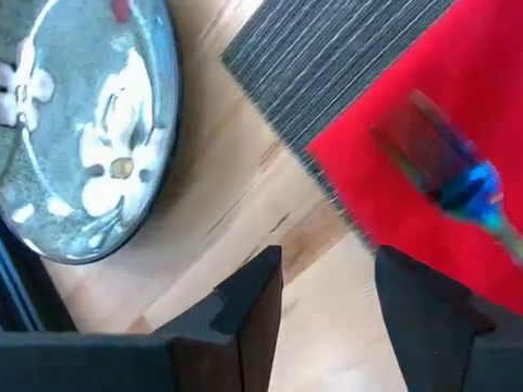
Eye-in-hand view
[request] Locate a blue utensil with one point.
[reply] (481, 207)
